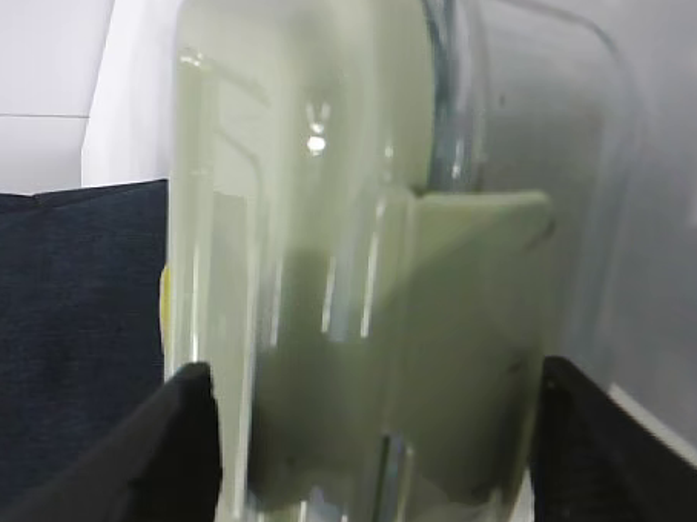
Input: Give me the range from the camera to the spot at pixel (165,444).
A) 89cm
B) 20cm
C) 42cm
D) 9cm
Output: D)
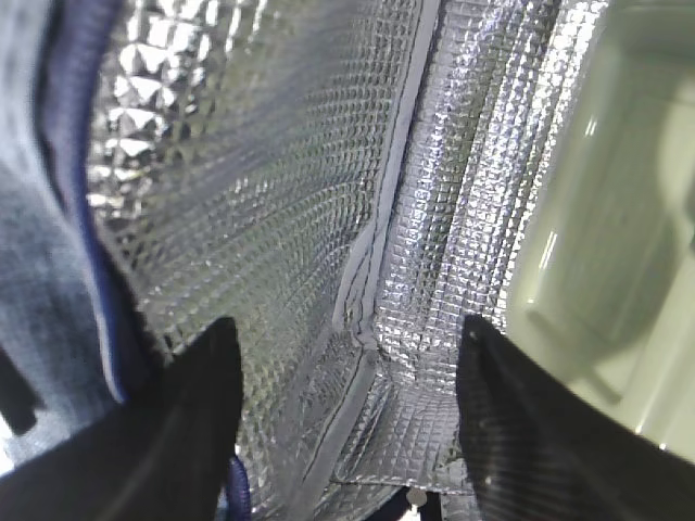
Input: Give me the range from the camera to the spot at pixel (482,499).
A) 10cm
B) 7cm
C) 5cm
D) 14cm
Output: A)
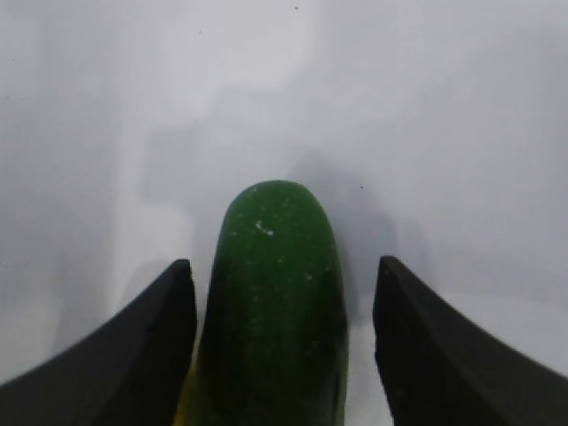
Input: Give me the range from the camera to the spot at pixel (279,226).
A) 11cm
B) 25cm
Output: A)
